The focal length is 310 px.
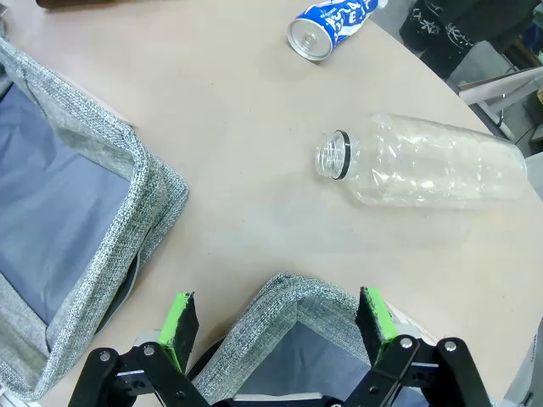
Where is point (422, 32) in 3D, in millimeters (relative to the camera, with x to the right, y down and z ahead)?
(606, -710, 976)

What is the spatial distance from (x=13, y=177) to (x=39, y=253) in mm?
86

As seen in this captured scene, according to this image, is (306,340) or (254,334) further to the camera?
(306,340)

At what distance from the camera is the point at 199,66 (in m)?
0.284

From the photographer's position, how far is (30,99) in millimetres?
237

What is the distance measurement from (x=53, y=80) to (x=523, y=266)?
0.538 m

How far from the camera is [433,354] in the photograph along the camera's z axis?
0.290ft

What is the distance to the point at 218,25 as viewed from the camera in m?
0.295

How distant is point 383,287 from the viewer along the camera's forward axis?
0.278m

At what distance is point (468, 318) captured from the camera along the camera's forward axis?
0.950 ft

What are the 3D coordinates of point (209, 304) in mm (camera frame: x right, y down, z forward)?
(-54, 82, 251)

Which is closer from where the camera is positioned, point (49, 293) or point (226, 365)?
point (226, 365)

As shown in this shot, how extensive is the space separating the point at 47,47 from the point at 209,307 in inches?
14.06

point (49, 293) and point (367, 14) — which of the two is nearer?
point (49, 293)

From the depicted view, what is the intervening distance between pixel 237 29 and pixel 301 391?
0.376 meters

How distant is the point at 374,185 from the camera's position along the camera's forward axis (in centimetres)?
23.9

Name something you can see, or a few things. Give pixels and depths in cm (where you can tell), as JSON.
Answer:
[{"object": "blue can", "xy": [327, 27], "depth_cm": 25.8}, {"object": "clear plastic bottle", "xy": [424, 170]}]

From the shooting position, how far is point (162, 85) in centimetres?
27.5
